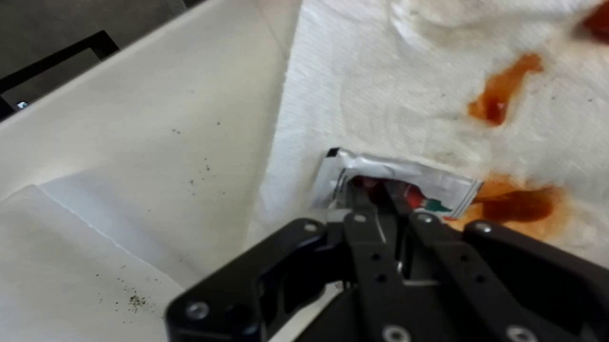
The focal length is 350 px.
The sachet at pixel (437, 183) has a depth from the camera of 6 in.
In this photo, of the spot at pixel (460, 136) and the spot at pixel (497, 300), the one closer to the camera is the spot at pixel (497, 300).
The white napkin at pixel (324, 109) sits 6 in from the camera.
